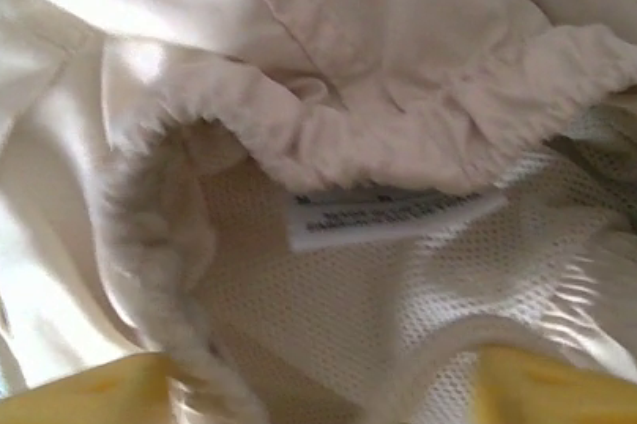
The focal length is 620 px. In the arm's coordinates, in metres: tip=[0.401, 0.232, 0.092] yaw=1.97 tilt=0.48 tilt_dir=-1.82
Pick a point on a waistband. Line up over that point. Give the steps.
Waistband: pixel (437, 106)
Where the gripper would land: (388, 290)
Error right in the image ≈ 0.011 m
Error up in the image ≈ 0.039 m
Image right, in the arm's axes = (cos(yaw), sin(yaw)) = (cos(1.97), sin(1.97)) = (-0.389, 0.921)
Image up, in the arm's axes = (-sin(yaw), cos(yaw)) = (-0.921, -0.389)
Move = error right × image right + error up × image up = 0.011 × (-0.389, 0.921) + 0.039 × (-0.921, -0.389) = (-0.040, -0.005) m
New position = tip + move = (0.401, 0.232) + (-0.040, -0.005) = (0.361, 0.227) m
Distance to move = √((-0.040)² + (-0.005)²) = 0.040 m
Lined up already (within 0.02 m)? 0.040 ≥ 0.02, so no
